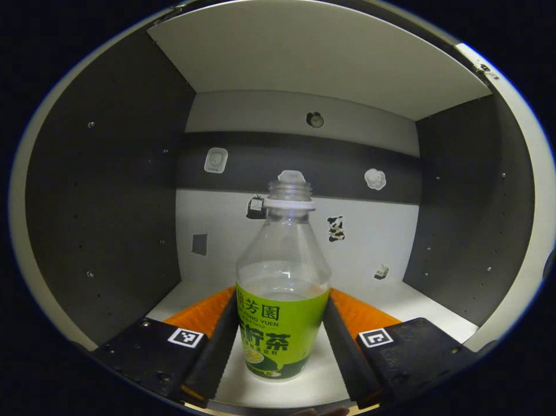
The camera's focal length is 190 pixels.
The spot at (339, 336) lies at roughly 3.0 in from the camera.
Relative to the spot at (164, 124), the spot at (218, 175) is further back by 2.9 in.
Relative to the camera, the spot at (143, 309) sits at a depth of 6.6 in.
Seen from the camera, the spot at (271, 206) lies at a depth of 4.2 in.
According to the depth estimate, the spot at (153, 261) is 8.6 in from the camera.
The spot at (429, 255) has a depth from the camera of 10.4 in.
